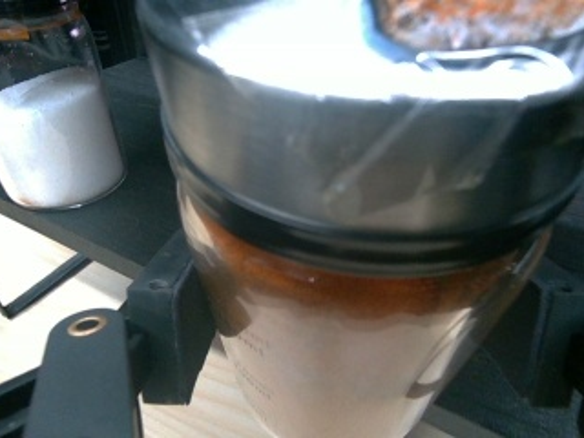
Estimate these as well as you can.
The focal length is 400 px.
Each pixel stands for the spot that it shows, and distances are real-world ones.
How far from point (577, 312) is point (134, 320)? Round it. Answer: 8cm
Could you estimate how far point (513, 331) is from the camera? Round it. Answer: 8cm
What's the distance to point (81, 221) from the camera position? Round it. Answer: 17cm
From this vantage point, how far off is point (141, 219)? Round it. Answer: 18cm
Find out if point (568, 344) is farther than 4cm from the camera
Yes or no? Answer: Yes
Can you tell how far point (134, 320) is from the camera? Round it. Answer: 7cm
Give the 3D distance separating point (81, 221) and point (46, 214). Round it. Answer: 2cm
